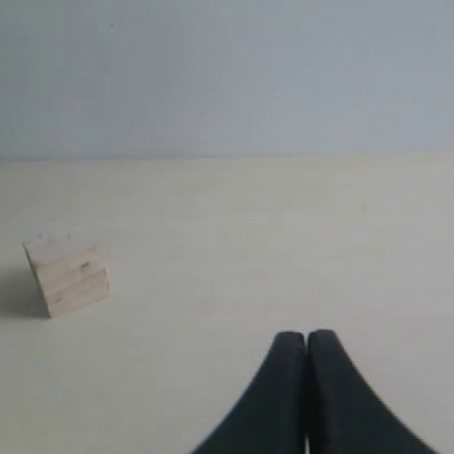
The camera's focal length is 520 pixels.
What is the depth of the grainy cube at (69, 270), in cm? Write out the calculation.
Real size ≈ 6.0 cm
Edges: (57, 238), (83, 306)
Size in the image = √((83 − 57)² + (306 − 238)²) = 73 px
Distance = focal length × real size ÷ size in the image = 520 × 6.0 ÷ 73 = 42.7 cm
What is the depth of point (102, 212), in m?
0.57
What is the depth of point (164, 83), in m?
0.65
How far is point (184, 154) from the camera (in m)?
0.70
